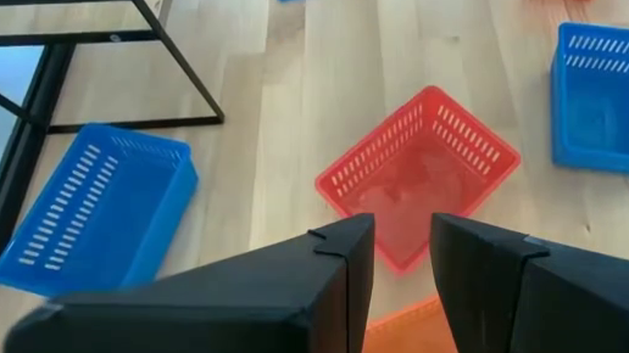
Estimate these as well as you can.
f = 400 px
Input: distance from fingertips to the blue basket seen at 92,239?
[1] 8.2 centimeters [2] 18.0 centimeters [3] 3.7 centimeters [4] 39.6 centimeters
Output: [4] 39.6 centimeters
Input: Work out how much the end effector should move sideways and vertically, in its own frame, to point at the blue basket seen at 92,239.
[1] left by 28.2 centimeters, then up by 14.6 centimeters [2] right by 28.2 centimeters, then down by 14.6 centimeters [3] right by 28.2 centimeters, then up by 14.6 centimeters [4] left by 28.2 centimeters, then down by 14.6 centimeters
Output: [4] left by 28.2 centimeters, then down by 14.6 centimeters
